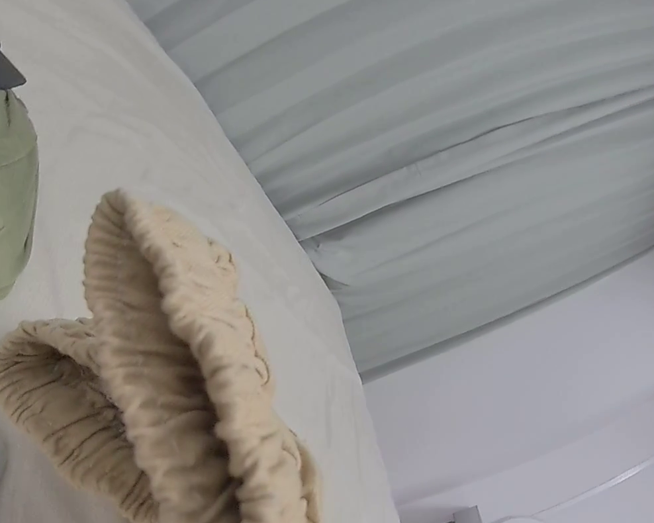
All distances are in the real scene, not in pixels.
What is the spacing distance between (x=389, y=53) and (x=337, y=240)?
2.525ft

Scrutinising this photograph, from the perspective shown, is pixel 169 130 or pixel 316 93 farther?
pixel 316 93

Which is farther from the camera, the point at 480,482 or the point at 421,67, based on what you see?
the point at 480,482

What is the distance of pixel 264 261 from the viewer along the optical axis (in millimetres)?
763

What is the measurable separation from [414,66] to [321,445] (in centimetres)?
117.7

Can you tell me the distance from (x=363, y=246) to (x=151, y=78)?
44.94 inches

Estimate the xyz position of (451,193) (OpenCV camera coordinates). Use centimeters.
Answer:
(53.6, -30.0, 150.6)

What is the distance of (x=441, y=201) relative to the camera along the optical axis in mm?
1522

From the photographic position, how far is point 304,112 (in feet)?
3.83

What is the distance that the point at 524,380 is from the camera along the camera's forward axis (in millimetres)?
2036

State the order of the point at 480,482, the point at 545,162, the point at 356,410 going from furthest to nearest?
the point at 480,482 > the point at 545,162 > the point at 356,410

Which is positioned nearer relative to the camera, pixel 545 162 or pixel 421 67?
pixel 421 67

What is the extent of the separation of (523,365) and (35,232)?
8.175 feet

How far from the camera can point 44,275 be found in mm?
185

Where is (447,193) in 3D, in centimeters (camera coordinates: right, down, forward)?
(51.6, -29.8, 149.9)

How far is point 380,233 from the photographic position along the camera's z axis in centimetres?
156.5

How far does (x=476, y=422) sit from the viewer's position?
2012mm

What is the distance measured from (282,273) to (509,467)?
81.91 inches

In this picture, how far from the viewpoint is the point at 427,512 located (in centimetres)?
208.6

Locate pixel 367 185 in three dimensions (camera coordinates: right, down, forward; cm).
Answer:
(15.9, -29.9, 138.4)

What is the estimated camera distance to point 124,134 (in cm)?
38.6

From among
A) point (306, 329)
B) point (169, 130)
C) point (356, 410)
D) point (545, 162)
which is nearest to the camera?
point (169, 130)

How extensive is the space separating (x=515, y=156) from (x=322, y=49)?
0.89 m
